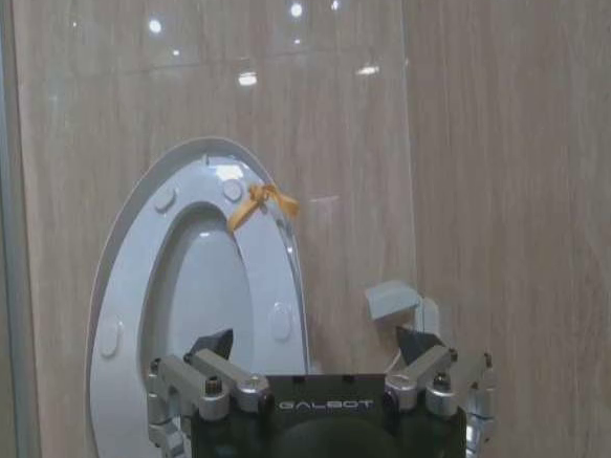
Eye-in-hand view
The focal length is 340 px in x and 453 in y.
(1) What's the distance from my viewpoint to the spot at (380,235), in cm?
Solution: 93.2
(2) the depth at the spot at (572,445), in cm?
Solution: 38.1
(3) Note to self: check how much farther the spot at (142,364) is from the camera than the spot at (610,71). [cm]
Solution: 27.3
